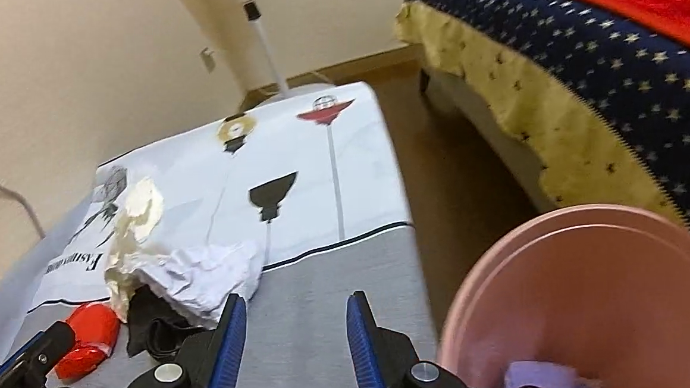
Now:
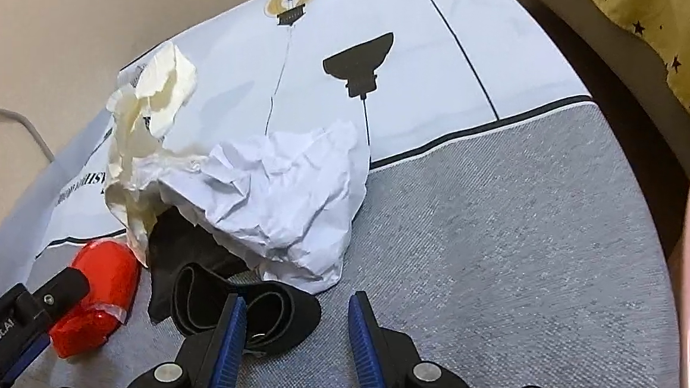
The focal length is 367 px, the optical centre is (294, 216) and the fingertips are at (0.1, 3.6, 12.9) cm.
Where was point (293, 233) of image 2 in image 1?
[214, 303]
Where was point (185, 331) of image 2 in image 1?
[157, 357]
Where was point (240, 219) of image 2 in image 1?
[185, 294]
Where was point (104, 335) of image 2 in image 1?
[94, 364]
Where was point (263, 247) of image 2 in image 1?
[197, 310]
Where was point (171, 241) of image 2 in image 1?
[141, 307]
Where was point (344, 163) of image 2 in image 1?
[246, 266]
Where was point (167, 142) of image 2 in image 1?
[145, 245]
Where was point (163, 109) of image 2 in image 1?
[143, 224]
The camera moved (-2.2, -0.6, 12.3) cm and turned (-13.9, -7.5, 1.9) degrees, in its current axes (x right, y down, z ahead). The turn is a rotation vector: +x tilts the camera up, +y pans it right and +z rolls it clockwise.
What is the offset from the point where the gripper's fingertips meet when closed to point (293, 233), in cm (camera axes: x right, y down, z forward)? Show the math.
Match in image 1: (214, 303)
Lens distortion: too large to triangulate
Depth ≈ 13.8 cm
Right of the camera = (x − centre x) × depth ÷ focal length = (293 − 294) × 13.8 ÷ 367 = 0.0 cm
Down from the camera = (y − centre y) × depth ÷ focal length = (233 − 216) × 13.8 ÷ 367 = 0.6 cm
Offset = (right, down, depth) − fingertips = (0.0, 0.6, 13.8) − (0.1, 3.6, 12.9) = (-0.1, -3.0, 0.9) cm
Would the fingertips close on that exact spot? no
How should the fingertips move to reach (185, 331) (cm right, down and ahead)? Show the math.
Match in image 1: (157, 357)
Lens distortion: too large to triangulate
Depth ≈ 13.9 cm
Right of the camera ≈ -4.4 cm
Down from the camera ≈ 4.6 cm
Offset = (right, down, depth) − fingertips = (-4.4, 4.6, 13.9) − (0.1, 3.6, 12.9) = (-4.5, 1.0, 1.0) cm
Would the fingertips close on that exact spot? maybe
